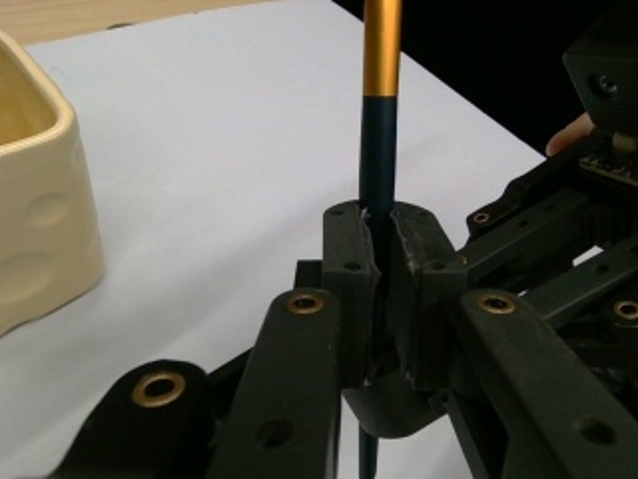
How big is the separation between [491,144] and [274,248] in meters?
0.275

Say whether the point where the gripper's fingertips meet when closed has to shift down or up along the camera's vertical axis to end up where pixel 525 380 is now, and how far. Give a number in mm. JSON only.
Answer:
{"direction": "down", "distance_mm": 16}

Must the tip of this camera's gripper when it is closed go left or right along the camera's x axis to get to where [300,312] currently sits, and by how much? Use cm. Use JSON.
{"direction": "left", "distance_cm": 2.0}

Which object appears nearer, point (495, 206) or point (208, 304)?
point (495, 206)

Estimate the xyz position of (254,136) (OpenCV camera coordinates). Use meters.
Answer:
(-0.050, -0.081, 0.345)

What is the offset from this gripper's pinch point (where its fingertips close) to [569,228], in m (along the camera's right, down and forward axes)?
(0.062, -0.005, 0.021)

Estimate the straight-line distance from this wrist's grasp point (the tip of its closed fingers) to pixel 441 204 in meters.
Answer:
0.263

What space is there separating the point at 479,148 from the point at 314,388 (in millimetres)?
417

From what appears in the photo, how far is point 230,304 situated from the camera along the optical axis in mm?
254

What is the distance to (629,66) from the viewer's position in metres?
0.098

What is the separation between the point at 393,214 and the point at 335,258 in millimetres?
25

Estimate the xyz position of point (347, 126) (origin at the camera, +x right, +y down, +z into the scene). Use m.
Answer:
(0.026, -0.101, 0.387)

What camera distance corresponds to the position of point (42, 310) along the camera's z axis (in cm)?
21.3

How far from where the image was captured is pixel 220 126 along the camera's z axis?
34.2cm

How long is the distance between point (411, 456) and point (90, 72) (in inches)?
13.67

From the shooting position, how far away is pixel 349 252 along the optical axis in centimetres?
8.8

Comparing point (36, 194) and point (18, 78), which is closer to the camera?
point (36, 194)

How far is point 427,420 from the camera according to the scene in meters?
0.113

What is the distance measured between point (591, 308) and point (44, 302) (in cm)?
22.3

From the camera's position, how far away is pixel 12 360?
0.209 metres

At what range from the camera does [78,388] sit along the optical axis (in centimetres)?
20.9

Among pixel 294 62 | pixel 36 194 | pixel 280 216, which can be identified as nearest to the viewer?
pixel 36 194

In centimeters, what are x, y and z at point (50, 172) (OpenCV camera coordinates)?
(-9.7, -2.4, 16.2)

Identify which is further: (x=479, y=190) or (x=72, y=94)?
(x=479, y=190)

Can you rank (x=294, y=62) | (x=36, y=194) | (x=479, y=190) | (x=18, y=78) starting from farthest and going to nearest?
(x=294, y=62), (x=479, y=190), (x=18, y=78), (x=36, y=194)

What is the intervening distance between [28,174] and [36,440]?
0.382 feet

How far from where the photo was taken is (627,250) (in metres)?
0.101
